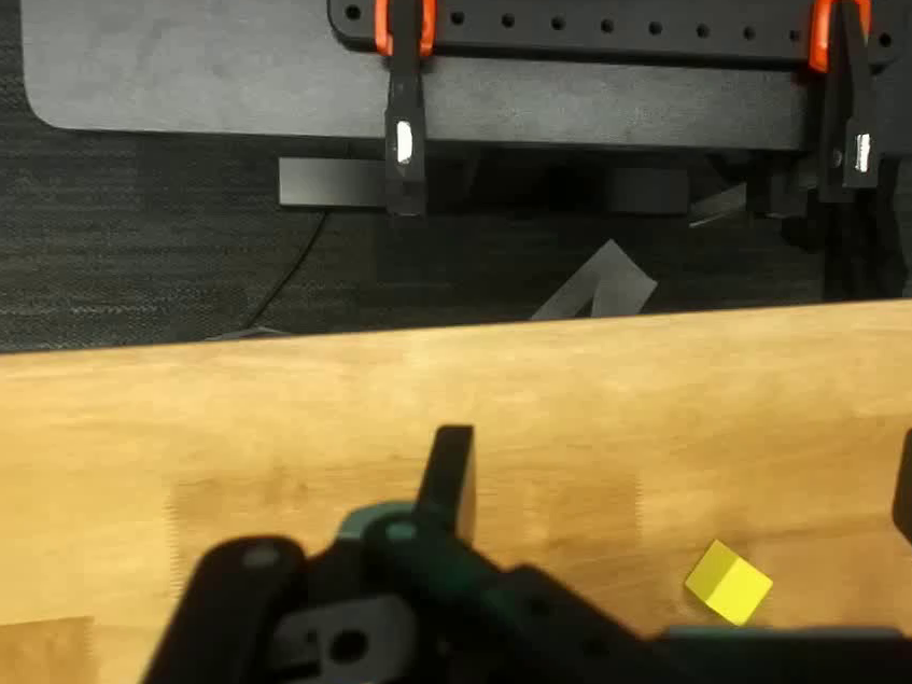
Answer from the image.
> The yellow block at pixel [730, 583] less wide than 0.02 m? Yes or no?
no
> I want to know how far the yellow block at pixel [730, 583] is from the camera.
18.2 in
